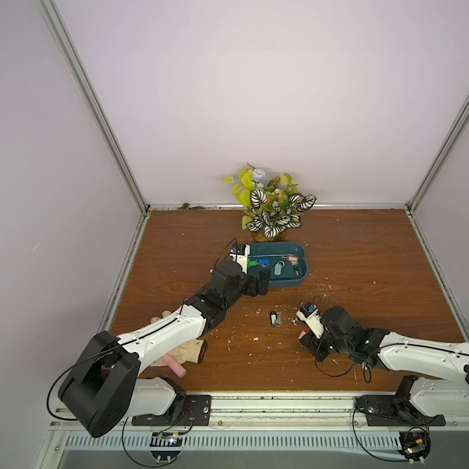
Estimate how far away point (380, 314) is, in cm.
92.8
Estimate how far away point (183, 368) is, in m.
0.812
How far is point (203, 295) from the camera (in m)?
0.684
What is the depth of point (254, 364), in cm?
83.1
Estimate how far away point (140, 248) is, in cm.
111.2
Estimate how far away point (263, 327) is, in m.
0.900
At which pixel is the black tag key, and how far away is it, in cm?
(275, 319), 91.3 cm
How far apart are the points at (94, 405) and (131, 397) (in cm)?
5.3
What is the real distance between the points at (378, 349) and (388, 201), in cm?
83.8
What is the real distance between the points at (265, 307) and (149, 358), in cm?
50.4
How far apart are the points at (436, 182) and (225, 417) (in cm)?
111.2
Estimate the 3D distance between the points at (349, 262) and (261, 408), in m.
0.573
